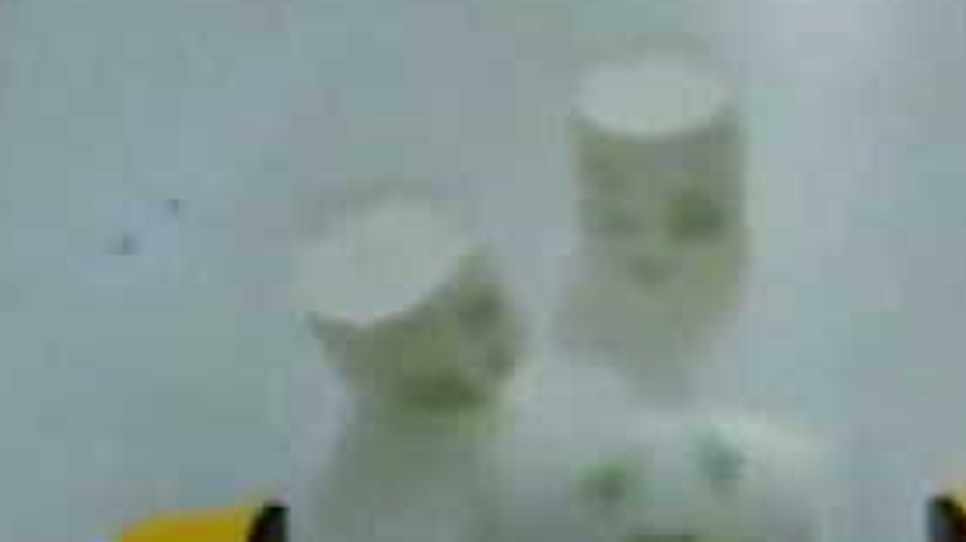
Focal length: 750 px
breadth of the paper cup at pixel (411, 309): 5.2 centimetres
